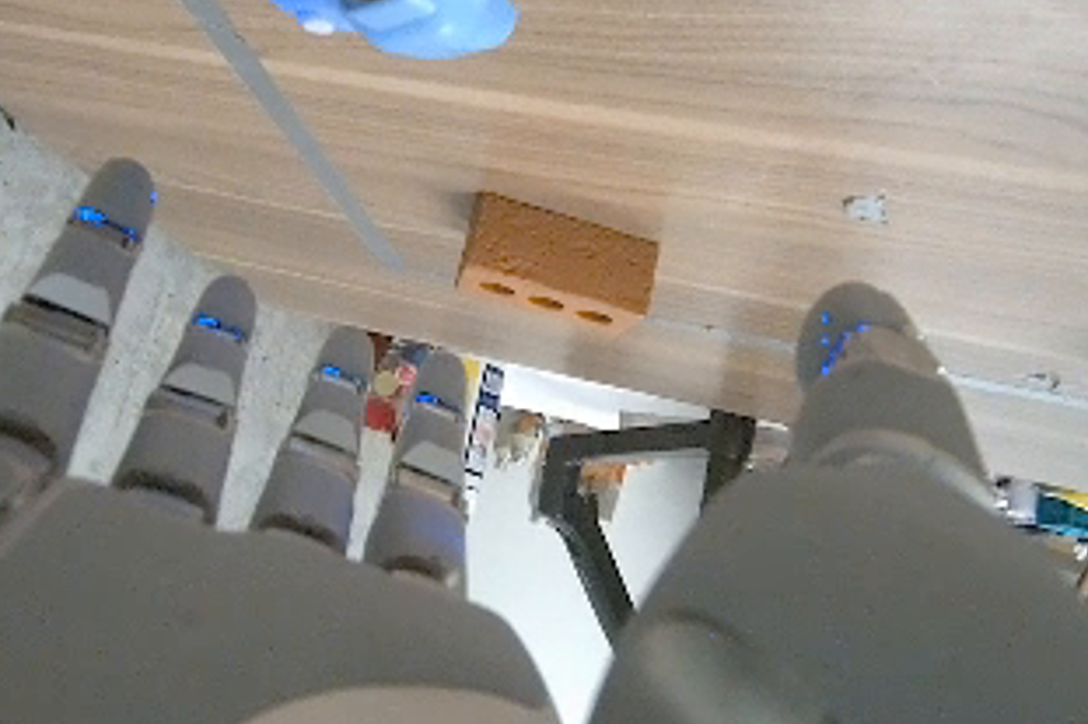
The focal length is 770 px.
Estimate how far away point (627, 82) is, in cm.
27.8
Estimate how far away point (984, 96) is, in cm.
23.6
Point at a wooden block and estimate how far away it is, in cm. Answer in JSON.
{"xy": [547, 260], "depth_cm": 40.2}
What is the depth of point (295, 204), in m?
0.502
